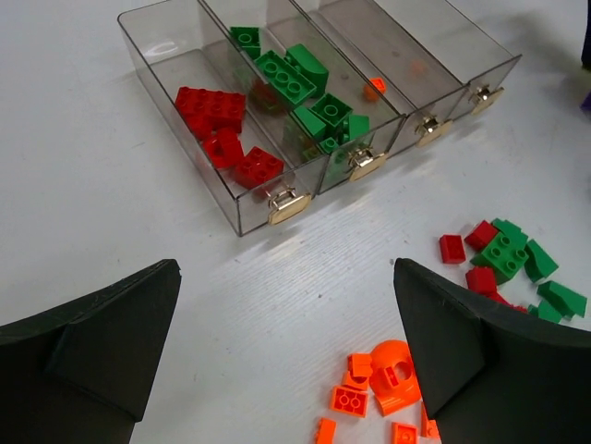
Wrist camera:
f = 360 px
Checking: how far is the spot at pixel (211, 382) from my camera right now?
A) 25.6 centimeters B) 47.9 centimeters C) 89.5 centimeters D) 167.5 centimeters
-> A
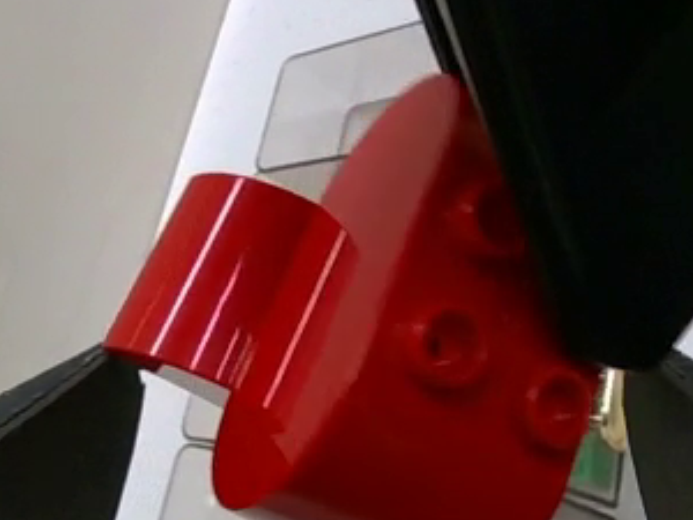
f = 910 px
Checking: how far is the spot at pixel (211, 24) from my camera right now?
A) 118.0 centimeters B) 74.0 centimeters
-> B
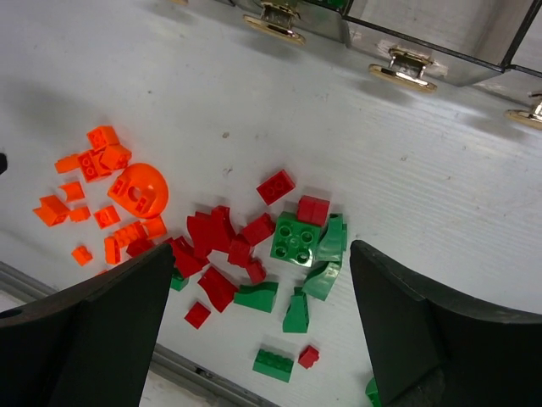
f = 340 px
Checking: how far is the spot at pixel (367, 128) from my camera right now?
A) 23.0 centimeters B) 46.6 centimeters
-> A
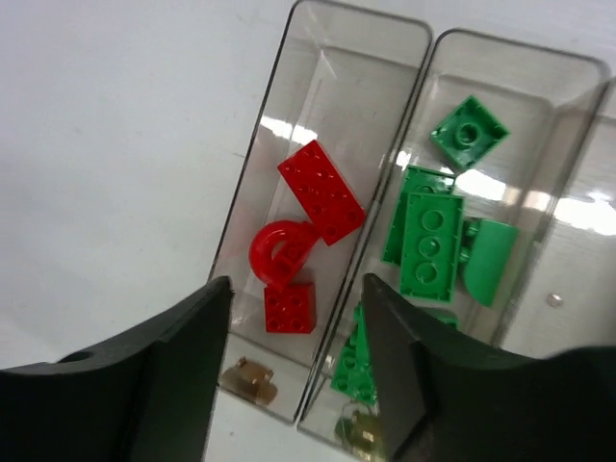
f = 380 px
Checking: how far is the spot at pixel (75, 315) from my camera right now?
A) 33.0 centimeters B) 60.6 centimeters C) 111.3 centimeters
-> A
